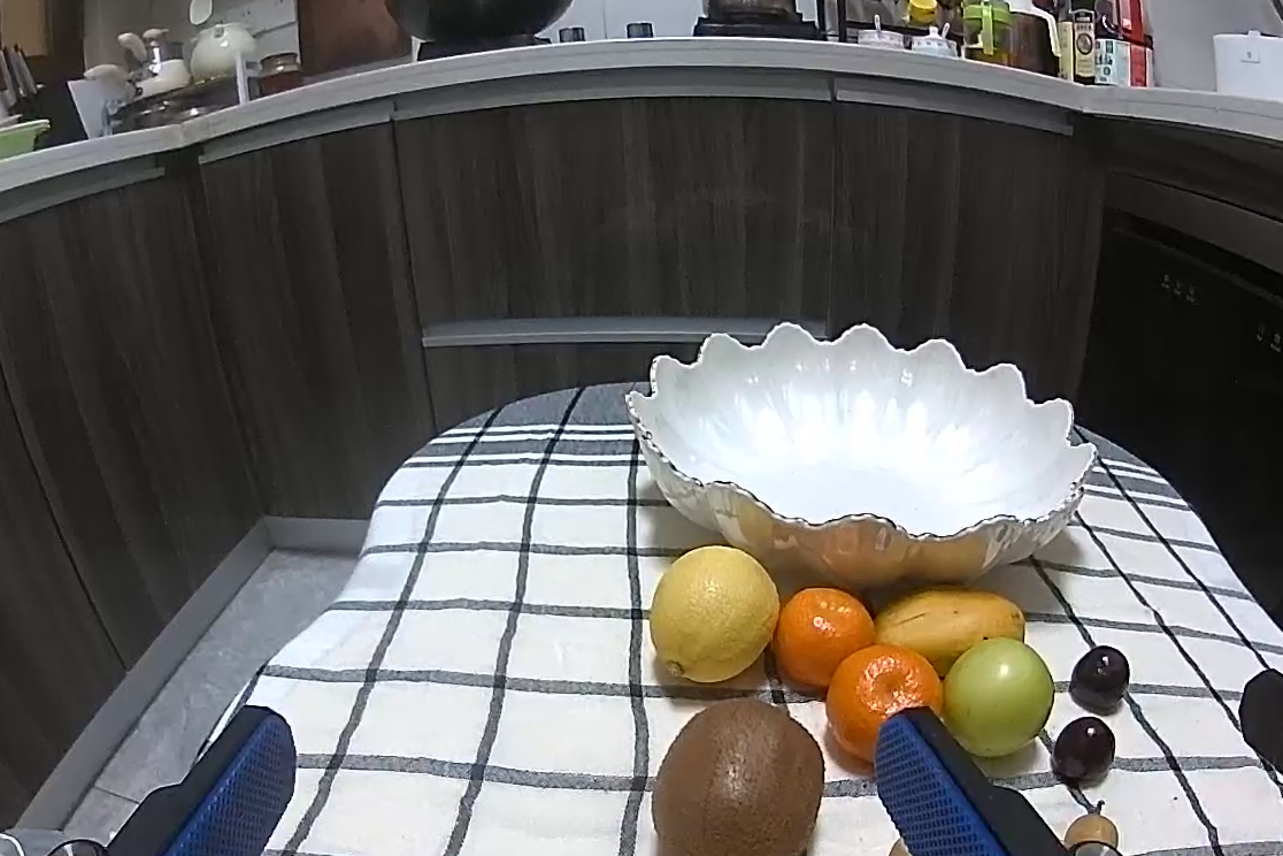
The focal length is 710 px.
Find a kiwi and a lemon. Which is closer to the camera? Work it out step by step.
Kiwi: at (737, 795), depth ~ 19.9 cm
Lemon: at (717, 598), depth ~ 28.4 cm
Comparison: 19.9 < 28.4
Answer: kiwi
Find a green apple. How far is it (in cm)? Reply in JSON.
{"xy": [998, 692], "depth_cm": 23.0}
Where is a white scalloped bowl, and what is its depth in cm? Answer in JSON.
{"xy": [858, 463], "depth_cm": 45.8}
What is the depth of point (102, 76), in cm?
107.2
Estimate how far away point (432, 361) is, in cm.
103.3
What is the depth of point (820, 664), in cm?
28.4
